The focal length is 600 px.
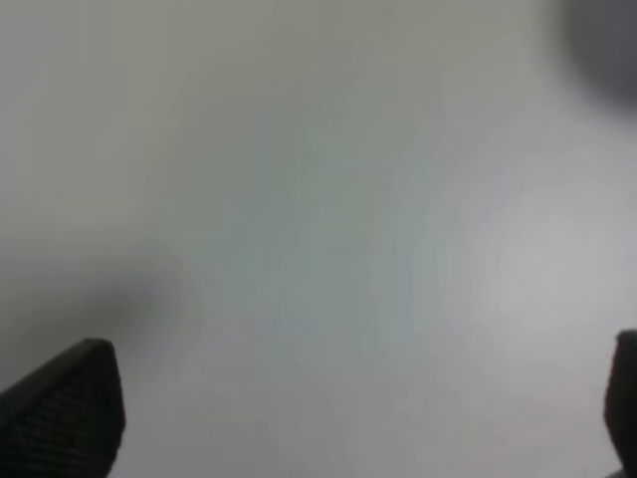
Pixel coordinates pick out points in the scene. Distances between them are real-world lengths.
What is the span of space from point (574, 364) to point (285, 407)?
9.2cm

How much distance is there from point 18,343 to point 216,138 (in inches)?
2.89

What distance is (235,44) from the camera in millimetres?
174

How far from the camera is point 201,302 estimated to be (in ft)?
0.542

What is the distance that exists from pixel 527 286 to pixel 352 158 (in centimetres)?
6.7

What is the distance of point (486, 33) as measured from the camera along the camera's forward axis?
0.189m

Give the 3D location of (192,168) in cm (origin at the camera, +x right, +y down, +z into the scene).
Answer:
(-3.5, -1.8, 16.8)

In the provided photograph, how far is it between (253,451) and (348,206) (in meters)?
0.073

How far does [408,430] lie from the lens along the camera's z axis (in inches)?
6.87

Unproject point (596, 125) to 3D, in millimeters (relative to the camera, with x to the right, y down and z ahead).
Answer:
(91, -36, 200)

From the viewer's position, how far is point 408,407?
175mm

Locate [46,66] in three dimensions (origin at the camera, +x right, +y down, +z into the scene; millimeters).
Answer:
(-72, -45, 163)

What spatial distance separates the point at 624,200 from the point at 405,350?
0.295 feet

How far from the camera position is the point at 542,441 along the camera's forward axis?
0.603 ft

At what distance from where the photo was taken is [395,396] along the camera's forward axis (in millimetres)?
175

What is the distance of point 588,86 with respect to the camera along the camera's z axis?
0.201m

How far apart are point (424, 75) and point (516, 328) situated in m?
0.082

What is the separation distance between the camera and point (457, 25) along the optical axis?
0.615 feet
